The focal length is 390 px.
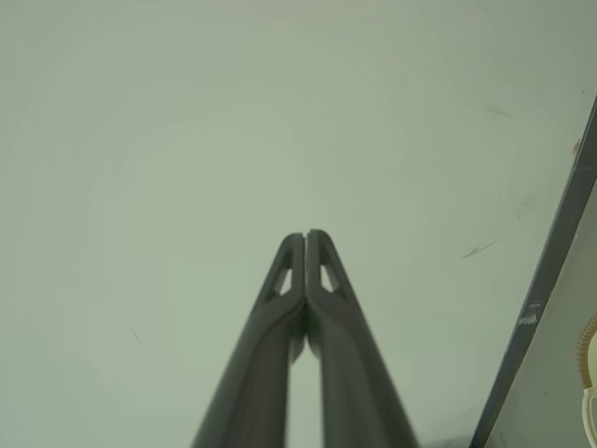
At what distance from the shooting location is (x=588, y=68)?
1.692ft

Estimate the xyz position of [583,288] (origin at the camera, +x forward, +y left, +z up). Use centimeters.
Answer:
(66.5, -47.8, -10.8)

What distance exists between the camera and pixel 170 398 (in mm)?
833

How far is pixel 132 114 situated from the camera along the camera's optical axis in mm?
487

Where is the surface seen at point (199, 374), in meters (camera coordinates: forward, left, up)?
(0.790, 0.201, -0.304)

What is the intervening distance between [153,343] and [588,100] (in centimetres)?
79.5

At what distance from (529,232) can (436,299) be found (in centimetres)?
19.7

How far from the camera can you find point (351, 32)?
46.1cm

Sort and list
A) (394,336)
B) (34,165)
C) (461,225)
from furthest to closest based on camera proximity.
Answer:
(394,336) > (461,225) > (34,165)

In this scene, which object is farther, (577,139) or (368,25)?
(577,139)

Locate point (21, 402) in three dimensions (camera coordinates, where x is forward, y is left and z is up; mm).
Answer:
(792, 585, -378)

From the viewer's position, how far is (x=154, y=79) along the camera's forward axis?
46.6 cm

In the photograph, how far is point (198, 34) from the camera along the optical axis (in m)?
0.444

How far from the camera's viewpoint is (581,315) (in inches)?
26.52

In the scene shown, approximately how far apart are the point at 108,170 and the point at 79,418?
2.104 feet

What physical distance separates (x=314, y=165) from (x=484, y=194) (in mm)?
272

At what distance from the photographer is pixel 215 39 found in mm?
449

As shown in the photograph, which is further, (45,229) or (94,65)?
(45,229)

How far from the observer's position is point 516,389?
914 mm

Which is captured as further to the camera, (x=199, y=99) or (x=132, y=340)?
(x=132, y=340)

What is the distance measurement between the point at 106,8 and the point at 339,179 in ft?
1.160

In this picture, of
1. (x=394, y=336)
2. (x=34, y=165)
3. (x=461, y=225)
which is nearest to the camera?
(x=34, y=165)

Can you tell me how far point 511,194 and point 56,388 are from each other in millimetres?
919
